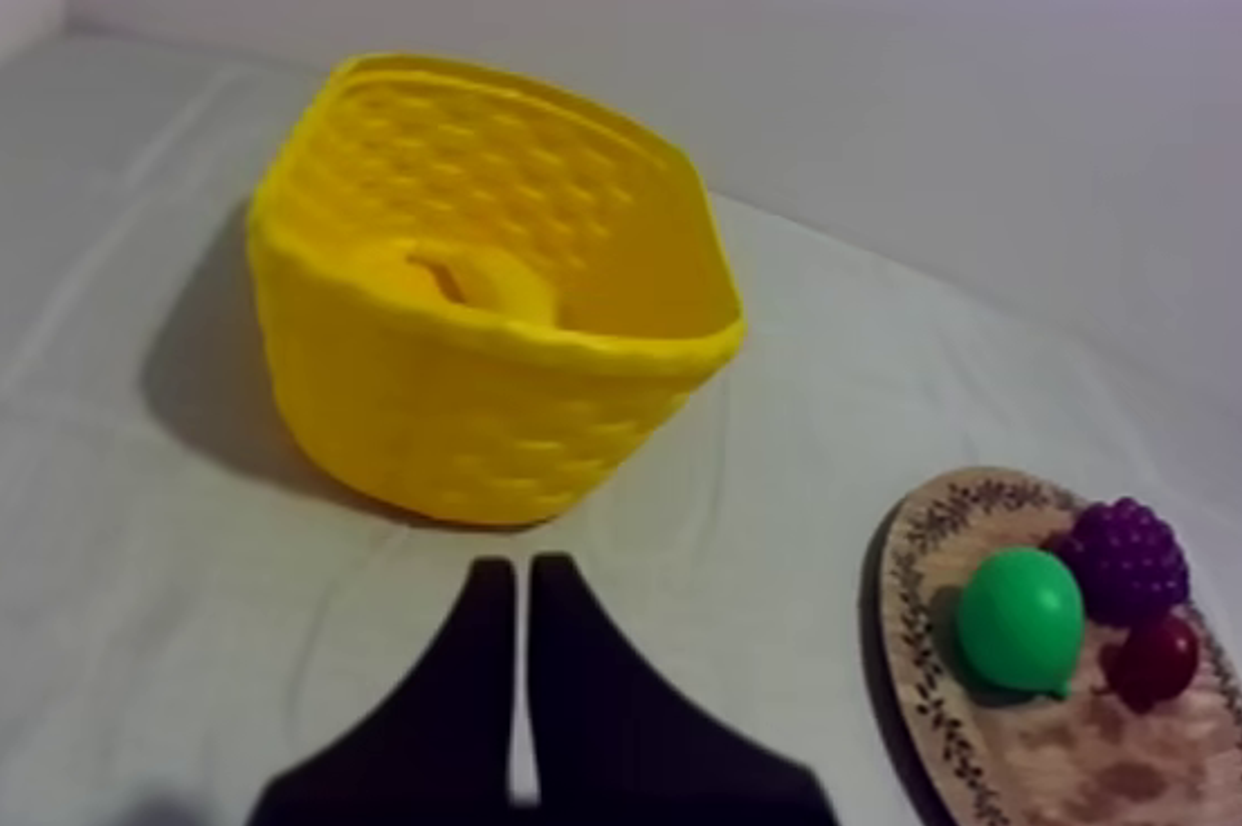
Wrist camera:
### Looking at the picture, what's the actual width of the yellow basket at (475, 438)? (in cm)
18.1 cm

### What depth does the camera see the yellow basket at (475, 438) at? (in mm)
325 mm

